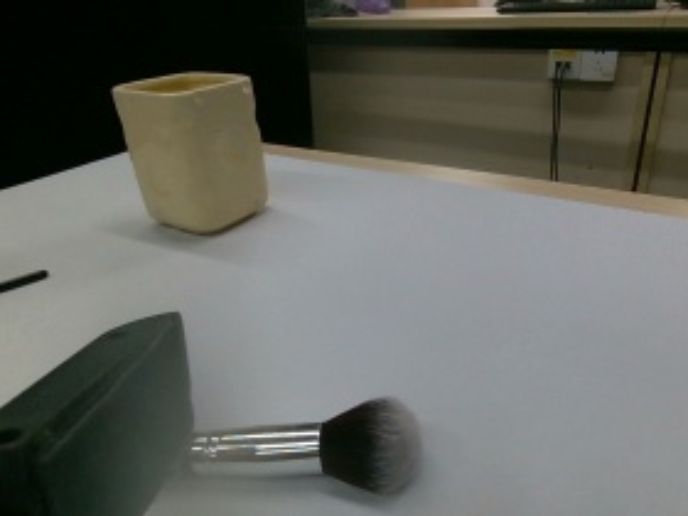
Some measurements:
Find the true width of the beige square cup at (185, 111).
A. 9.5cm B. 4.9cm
A. 9.5cm

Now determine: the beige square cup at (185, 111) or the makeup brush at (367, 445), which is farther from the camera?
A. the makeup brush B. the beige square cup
B. the beige square cup

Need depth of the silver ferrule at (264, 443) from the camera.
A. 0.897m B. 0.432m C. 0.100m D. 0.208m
D. 0.208m

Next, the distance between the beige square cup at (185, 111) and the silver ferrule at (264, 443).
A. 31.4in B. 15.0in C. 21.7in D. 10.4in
D. 10.4in

